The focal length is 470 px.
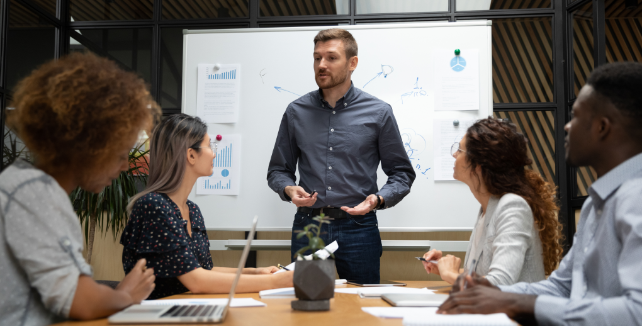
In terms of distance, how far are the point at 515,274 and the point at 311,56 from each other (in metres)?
2.20

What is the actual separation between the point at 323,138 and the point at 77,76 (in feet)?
5.50

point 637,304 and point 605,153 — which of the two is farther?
point 605,153

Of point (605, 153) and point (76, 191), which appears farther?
point (76, 191)

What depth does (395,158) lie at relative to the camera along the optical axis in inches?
105

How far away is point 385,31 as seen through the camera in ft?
10.7

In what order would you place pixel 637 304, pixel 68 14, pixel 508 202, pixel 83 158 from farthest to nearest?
pixel 68 14
pixel 508 202
pixel 83 158
pixel 637 304

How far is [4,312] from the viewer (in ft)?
3.35

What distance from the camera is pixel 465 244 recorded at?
10.2ft

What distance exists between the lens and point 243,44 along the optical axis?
335 centimetres

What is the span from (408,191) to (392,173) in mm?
150

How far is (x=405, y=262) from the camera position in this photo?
348 cm

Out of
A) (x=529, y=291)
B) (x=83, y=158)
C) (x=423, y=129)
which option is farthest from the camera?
(x=423, y=129)

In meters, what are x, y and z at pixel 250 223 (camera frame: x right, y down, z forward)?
(-0.47, 0.40, 3.17)

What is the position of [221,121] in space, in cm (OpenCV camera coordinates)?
(-69, -29, 327)

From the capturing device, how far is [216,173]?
10.6 feet

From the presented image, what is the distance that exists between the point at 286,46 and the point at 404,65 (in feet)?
2.73

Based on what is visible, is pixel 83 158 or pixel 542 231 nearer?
pixel 83 158

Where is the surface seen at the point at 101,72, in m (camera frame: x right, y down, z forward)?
(-0.52, -0.22, 1.13)

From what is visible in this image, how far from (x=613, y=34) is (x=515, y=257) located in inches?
150

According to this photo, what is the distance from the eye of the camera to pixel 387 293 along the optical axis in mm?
1449

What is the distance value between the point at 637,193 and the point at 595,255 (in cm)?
18

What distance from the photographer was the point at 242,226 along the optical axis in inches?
125
